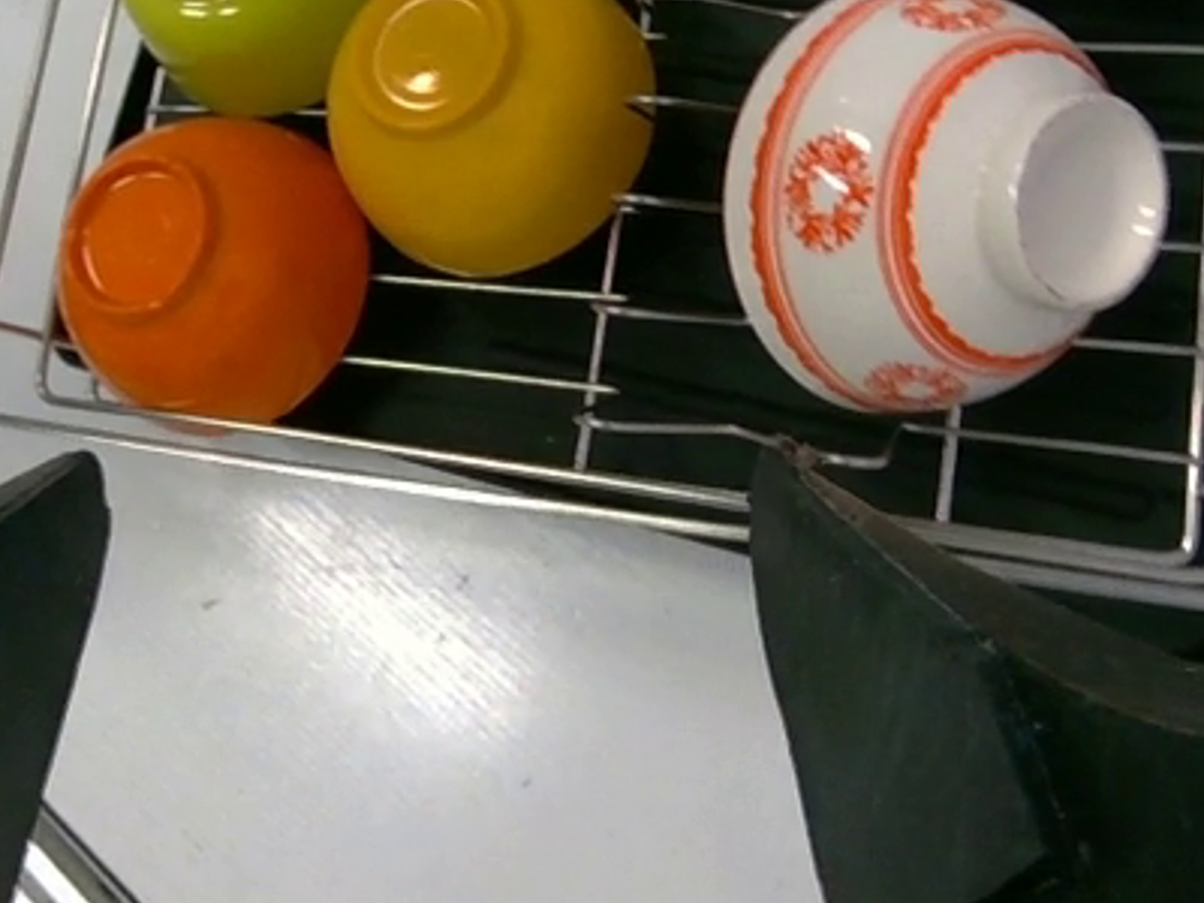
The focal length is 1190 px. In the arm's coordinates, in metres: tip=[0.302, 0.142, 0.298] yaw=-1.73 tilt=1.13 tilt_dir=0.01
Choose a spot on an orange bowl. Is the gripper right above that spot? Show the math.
Orange bowl: pixel (215, 245)
Going straight down, the gripper lands at: (731, 565)
Error right in the image: about -0.144 m
Error up in the image: about 0.098 m
Image right, in the arm's axes = (cos(yaw), sin(yaw)) = (cos(-1.73), sin(-1.73)) = (-0.159, -0.987)
Image up, in the arm's axes = (-sin(yaw), cos(yaw)) = (0.987, -0.159)
Move = error right * image right + error up * image up = -0.144 * (-0.159, -0.987) + 0.098 * (0.987, -0.159) = (0.120, 0.127) m
New position = tip + move = (0.302, 0.142) + (0.120, 0.127) = (0.422, 0.269) m
Length of the move = sqrt(0.120^2 + 0.127^2) = 0.175 m
Lined up (within 0.02 m)? 0.175 >= 0.02, so no
